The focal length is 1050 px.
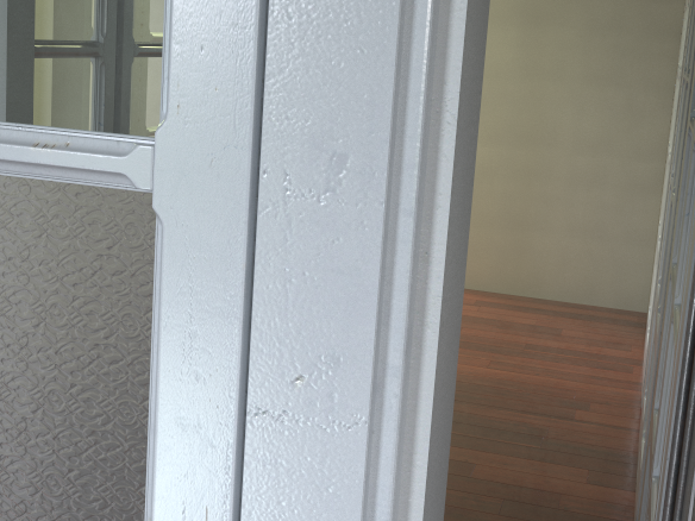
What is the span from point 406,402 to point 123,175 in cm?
27

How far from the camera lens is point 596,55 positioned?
679cm

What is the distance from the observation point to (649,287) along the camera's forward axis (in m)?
6.97

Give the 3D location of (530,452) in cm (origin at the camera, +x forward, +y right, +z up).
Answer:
(451, 78, -81)

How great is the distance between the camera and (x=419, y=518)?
797mm

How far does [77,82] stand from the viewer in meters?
0.80

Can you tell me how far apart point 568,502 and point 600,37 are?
12.1 feet

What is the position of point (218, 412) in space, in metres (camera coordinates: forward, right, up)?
(0.80, -0.10, -0.11)

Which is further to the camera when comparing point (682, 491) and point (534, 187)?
point (534, 187)

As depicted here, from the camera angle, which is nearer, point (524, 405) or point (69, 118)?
point (69, 118)

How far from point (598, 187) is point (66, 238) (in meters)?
6.41

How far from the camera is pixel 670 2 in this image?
6.60 meters

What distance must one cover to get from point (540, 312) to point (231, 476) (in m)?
6.17

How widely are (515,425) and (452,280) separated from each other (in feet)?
13.6

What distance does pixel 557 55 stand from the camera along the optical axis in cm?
686

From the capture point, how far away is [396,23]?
0.70 meters

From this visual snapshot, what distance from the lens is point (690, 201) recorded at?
8.00ft

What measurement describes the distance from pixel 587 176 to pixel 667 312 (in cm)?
406

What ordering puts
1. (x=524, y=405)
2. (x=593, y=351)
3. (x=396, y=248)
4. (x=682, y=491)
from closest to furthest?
(x=396, y=248)
(x=682, y=491)
(x=524, y=405)
(x=593, y=351)

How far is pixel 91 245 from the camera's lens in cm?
83

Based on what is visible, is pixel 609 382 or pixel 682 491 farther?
pixel 609 382

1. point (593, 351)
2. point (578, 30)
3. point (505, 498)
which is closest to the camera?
point (505, 498)

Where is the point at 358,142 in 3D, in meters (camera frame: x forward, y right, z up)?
(0.72, 0.01, 0.08)
